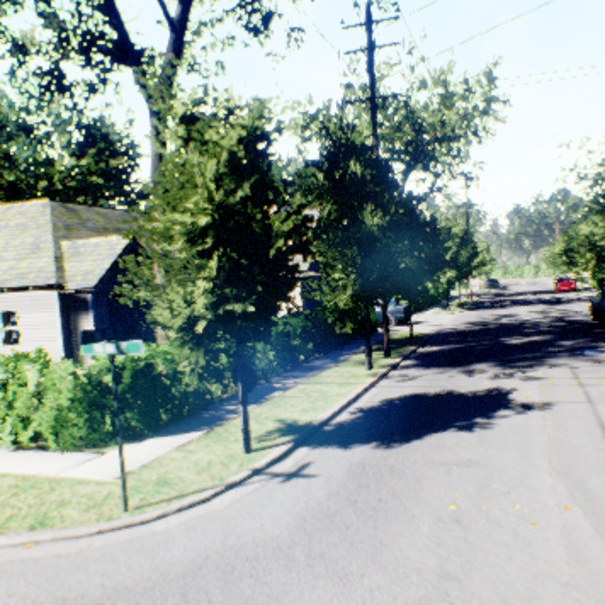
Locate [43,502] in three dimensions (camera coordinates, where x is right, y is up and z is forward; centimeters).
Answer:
(-367, -288, 811)

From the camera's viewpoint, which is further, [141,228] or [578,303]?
[578,303]

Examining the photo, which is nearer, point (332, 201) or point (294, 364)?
point (332, 201)

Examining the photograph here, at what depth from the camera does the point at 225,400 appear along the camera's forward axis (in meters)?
14.1

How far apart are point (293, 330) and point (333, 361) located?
6.47 ft

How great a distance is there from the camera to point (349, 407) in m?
12.8

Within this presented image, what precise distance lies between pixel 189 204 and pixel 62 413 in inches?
185

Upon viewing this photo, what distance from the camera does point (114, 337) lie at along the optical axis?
7.47m

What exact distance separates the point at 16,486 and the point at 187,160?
225 inches

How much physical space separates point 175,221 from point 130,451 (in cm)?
451

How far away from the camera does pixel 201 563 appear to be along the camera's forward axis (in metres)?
6.02

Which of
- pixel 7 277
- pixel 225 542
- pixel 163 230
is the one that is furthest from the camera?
pixel 7 277

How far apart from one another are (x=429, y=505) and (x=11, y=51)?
54.8ft

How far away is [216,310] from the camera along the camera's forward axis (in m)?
8.95

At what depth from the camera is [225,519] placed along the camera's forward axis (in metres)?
7.10

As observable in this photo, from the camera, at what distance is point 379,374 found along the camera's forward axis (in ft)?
52.3

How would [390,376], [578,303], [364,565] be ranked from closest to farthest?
[364,565], [390,376], [578,303]

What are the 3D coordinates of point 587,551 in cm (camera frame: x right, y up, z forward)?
(300, -263, 539)

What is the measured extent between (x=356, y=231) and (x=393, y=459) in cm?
849

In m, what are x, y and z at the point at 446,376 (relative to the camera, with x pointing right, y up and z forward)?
(4.22, -2.17, 15.43)

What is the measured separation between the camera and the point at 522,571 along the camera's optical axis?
16.9 ft

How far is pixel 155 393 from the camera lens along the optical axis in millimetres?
11357
